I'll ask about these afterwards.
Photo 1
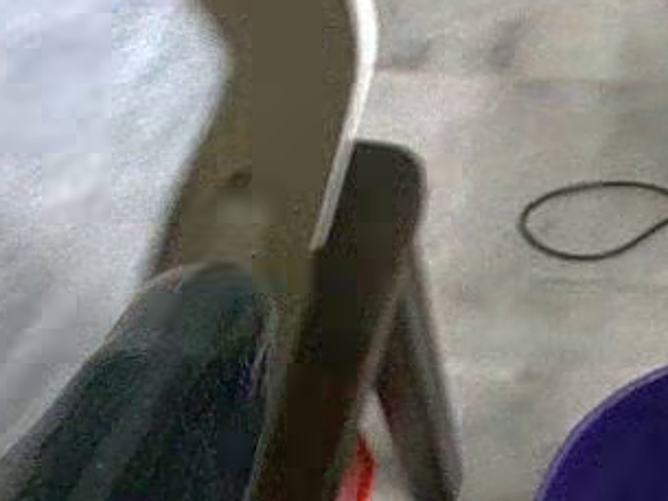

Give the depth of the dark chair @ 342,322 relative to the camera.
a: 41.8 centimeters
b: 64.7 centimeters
a

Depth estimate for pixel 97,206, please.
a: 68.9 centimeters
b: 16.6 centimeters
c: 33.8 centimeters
b

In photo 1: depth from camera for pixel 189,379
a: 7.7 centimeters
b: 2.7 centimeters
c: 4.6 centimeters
a

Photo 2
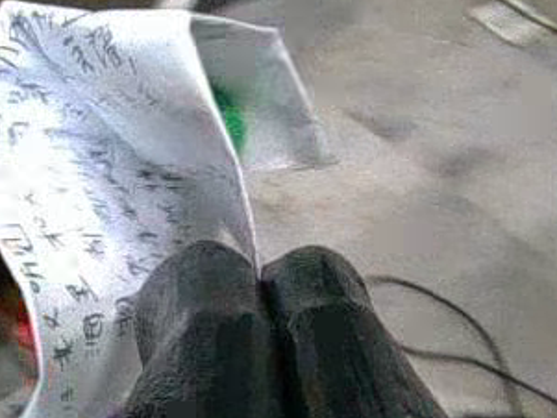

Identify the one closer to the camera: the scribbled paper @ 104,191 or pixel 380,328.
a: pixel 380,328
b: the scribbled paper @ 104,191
a

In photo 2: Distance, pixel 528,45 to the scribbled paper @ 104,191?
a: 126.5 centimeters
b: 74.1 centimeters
a

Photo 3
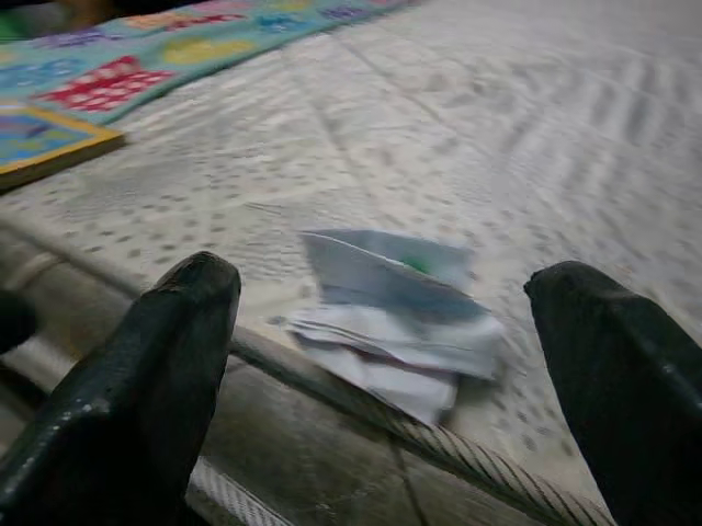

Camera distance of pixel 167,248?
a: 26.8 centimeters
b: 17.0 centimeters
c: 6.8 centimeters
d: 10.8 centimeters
a

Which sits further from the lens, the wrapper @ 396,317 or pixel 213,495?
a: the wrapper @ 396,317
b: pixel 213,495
b

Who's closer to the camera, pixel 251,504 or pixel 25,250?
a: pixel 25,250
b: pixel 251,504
b

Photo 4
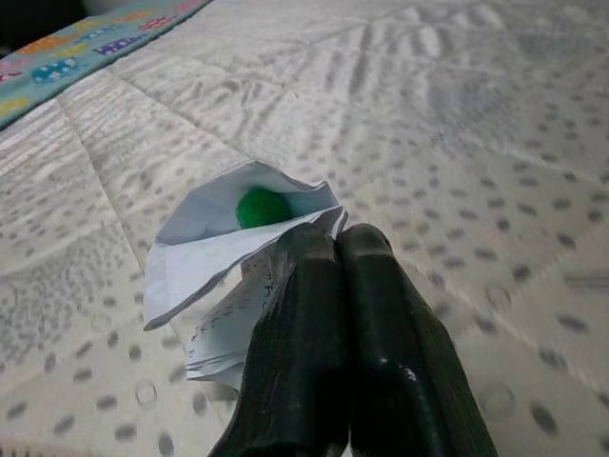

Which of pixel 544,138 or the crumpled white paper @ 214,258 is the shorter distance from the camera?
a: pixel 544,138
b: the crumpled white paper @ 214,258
b

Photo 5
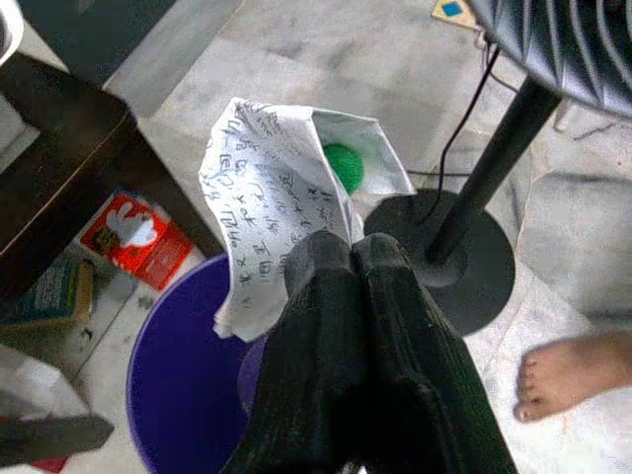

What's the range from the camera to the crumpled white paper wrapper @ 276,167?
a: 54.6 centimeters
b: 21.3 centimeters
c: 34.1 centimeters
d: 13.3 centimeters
d

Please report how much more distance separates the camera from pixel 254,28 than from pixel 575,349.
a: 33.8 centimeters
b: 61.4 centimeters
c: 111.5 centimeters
a

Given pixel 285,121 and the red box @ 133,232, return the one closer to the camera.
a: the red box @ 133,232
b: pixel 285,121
b

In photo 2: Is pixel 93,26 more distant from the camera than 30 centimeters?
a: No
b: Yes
a

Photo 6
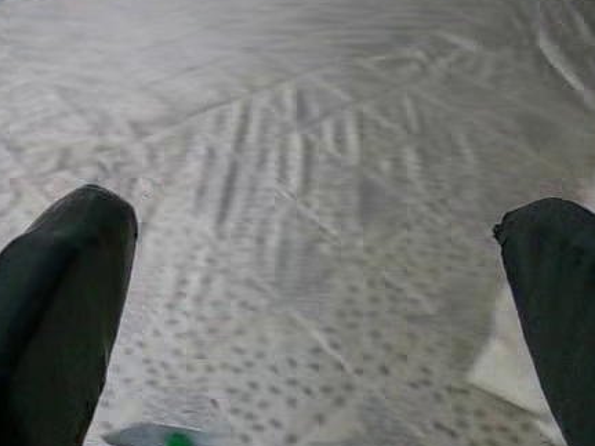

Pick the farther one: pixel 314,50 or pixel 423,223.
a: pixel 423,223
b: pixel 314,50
b

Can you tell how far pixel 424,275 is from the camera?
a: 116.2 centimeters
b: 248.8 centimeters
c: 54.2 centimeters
c

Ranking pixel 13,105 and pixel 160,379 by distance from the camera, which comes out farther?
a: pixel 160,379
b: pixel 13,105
b

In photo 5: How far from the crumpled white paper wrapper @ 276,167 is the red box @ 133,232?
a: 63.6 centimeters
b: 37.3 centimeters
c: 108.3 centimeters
a

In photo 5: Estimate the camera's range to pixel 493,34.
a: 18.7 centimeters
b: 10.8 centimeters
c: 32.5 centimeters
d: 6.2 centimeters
a

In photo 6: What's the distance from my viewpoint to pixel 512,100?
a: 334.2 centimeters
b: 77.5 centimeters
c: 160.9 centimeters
b

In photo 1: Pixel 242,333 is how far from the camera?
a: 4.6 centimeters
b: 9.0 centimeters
b

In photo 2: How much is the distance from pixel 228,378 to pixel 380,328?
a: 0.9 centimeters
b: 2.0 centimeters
b

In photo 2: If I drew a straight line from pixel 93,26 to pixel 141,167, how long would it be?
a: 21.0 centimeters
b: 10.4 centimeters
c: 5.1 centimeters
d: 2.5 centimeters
d

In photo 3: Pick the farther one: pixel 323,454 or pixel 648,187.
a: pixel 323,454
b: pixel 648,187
b

